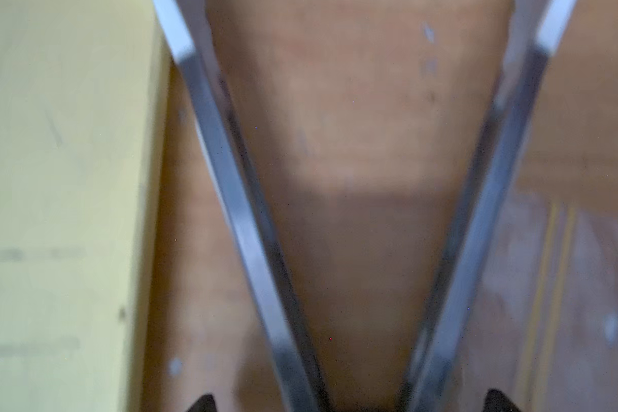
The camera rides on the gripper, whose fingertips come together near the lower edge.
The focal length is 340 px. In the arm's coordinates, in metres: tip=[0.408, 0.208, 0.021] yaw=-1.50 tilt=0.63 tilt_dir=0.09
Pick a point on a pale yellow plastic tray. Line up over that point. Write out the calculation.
Pale yellow plastic tray: pixel (10, 62)
Spot straight below the gripper: (345, 400)
Error right in the image ≈ -0.116 m
Error up in the image ≈ 0.101 m
Image right, in the arm's axes = (cos(yaw), sin(yaw)) = (cos(-1.50), sin(-1.50)) = (0.071, -0.997)
Image up, in the arm's axes = (-sin(yaw), cos(yaw)) = (0.997, 0.071)
Move = error right × image right + error up × image up = -0.116 × (0.071, -0.997) + 0.101 × (0.997, 0.071) = (0.092, 0.123) m
Target = tip + move = (0.408, 0.208) + (0.092, 0.123) = (0.500, 0.331) m
Distance to move = √(0.092² + 0.123²) = 0.154 m
Lined up before moving (within 0.02 m)? 0.154 ≥ 0.02, so no
